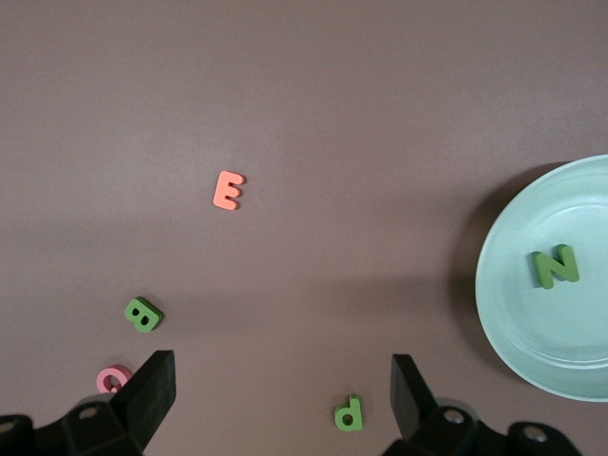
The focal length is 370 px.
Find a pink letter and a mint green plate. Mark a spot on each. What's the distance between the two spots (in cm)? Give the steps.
Pink letter: pixel (112, 379), depth ~ 36.2 cm
Mint green plate: pixel (513, 304), depth ~ 31.3 cm
Gap in the image plane ~ 37.9 cm
Depth gap = 36.2 - 31.3 = 4.9 cm
Straight-line distance = sqrt(gap in the image plane**2 + depth gap**2) = sqrt(37.9**2 + 4.9**2) = 38.2 cm
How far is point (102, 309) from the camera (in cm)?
35.3
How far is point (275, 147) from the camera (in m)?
0.319
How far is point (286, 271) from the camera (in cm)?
33.3
